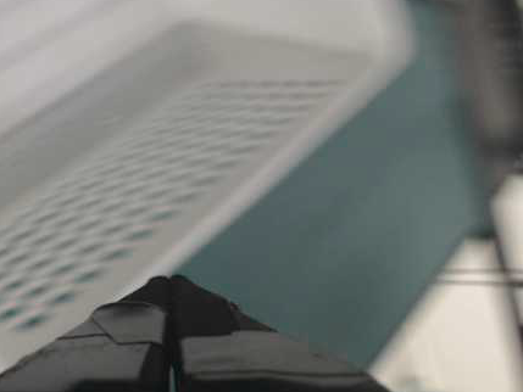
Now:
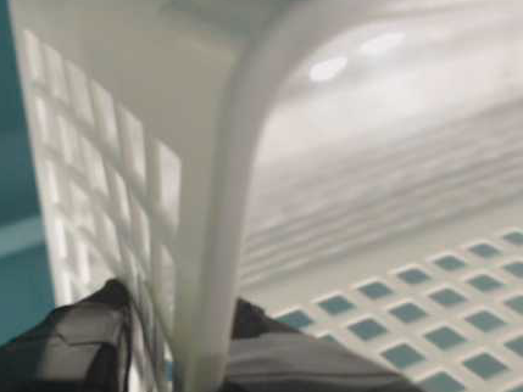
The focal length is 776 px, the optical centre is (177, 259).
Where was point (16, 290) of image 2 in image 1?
out of view
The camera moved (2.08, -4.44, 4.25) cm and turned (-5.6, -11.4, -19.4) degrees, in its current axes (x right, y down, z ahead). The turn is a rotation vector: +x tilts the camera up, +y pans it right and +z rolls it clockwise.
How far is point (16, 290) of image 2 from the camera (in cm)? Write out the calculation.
In image 1: out of view, so can't triangulate
Estimated depth ≈ 34.8 cm
